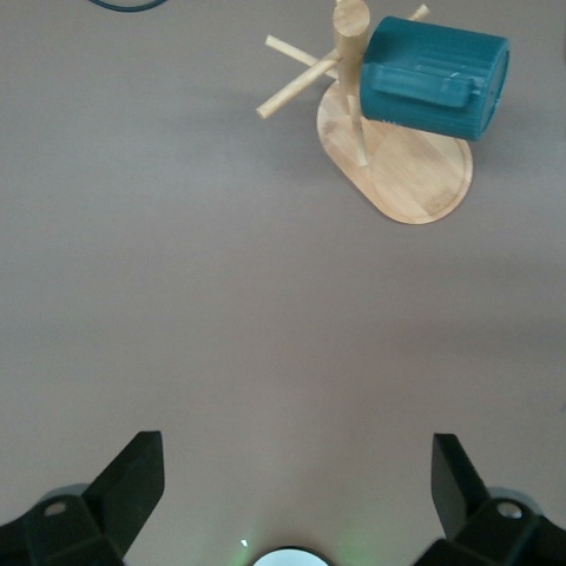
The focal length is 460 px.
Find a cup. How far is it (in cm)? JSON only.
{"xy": [434, 77], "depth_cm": 32.5}
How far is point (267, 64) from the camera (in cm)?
57.5
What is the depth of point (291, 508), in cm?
69.0
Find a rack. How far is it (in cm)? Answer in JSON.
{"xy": [409, 177], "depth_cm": 58.1}
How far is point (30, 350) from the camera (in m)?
0.663
